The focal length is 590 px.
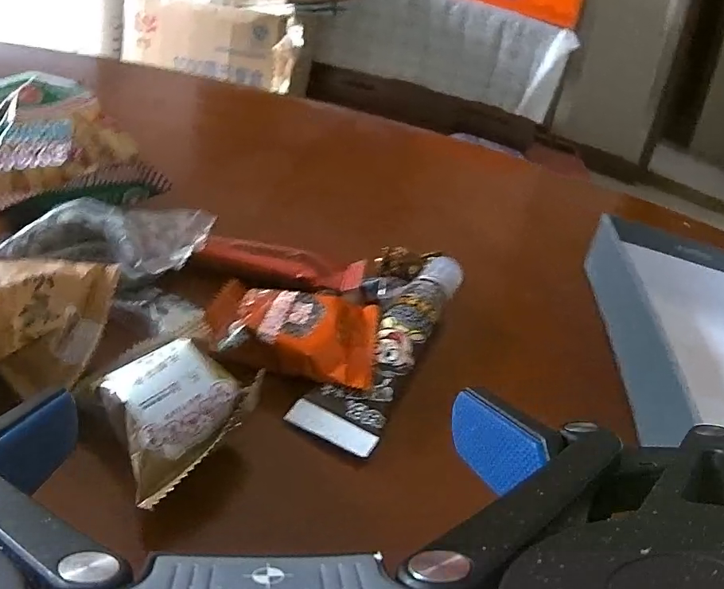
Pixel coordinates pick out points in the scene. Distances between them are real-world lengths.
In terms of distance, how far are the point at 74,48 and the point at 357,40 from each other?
92.7 cm

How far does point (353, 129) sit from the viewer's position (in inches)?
21.04

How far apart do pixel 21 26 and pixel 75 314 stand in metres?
1.953

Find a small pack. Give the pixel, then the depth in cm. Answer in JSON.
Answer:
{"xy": [176, 413], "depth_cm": 19.2}

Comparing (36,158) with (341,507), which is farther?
(36,158)

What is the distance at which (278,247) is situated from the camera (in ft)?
1.033

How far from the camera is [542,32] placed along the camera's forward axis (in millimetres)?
1621

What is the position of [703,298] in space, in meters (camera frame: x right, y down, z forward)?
(0.261, 0.009, 0.395)

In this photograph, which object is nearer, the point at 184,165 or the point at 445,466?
the point at 445,466

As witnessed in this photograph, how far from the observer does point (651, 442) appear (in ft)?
0.865

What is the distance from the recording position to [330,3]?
4.836 feet

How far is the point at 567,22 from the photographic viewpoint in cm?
159.9

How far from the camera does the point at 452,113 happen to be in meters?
1.828

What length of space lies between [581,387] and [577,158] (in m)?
1.997

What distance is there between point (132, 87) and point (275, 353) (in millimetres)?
396

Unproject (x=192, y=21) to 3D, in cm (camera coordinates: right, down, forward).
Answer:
(-43.6, -72.8, 141.4)

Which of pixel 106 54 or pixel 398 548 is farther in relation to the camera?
pixel 106 54

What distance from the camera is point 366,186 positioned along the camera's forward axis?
0.440 metres
